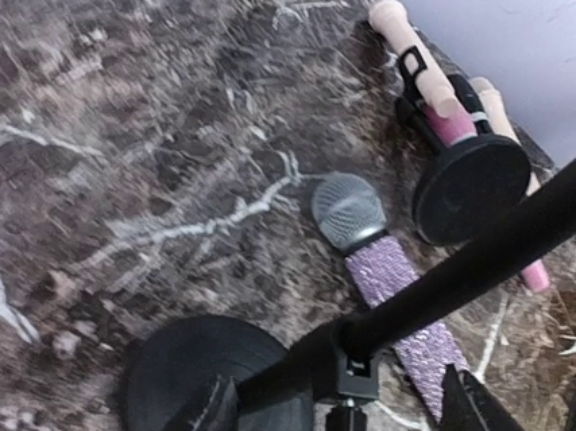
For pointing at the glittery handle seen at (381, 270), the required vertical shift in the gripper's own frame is down.
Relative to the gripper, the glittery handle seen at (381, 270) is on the right.
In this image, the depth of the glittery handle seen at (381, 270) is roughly 301 mm.
